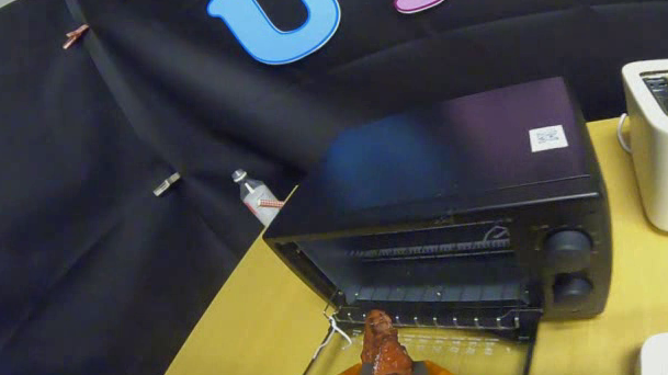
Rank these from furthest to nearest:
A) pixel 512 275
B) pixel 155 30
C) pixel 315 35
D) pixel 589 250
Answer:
pixel 155 30
pixel 315 35
pixel 512 275
pixel 589 250

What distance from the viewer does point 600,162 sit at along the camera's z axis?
0.429 metres

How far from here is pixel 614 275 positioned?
0.286 m

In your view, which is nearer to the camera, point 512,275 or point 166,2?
point 512,275

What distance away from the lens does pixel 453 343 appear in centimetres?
33.7

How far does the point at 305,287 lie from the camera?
22.40 inches

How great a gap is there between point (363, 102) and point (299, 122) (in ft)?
0.563

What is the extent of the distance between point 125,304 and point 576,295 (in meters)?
1.009

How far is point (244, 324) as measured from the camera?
0.569 m

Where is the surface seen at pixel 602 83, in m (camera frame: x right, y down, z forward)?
(0.529, -0.264, 0.553)

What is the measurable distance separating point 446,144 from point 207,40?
2.495 ft

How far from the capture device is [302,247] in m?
0.391

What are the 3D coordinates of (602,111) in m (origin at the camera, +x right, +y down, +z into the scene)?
(0.551, -0.204, 0.587)

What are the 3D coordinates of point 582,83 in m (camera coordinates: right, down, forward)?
(0.488, -0.260, 0.573)

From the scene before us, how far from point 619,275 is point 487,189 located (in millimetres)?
218

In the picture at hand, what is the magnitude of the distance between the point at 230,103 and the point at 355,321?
71.7cm

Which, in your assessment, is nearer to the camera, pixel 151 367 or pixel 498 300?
pixel 498 300

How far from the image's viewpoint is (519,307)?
0.298 m

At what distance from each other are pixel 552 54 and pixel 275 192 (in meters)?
0.788

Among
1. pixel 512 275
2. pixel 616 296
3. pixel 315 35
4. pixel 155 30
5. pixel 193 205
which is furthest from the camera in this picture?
pixel 193 205

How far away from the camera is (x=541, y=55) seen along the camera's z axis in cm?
57.9

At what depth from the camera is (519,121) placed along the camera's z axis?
0.972ft

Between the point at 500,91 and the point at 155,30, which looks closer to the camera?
the point at 500,91
